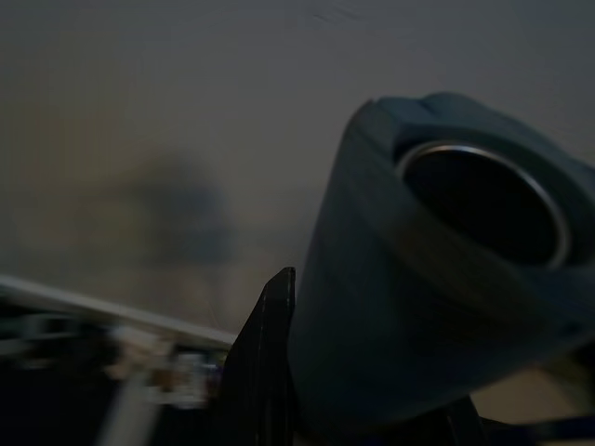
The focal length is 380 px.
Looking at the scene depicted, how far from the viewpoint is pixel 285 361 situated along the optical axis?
69mm

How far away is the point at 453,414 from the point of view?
0.070 m

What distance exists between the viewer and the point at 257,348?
72mm

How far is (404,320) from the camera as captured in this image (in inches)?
2.42

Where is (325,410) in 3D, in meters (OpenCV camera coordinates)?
(0.004, 0.033, 0.067)

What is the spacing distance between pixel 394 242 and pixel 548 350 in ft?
0.080

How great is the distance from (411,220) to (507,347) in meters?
0.034

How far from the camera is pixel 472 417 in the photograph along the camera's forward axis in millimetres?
70

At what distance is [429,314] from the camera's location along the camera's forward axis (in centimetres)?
4.9

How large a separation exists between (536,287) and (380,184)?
21 mm

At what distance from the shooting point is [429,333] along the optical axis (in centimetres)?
6.3

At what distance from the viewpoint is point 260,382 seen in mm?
67

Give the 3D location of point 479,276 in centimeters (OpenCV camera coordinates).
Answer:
(2.0, 0.6, 4.1)

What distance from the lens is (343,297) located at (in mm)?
51

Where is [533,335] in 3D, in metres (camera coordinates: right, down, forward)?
(0.035, 0.017, 0.056)

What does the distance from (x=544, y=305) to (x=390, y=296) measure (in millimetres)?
19
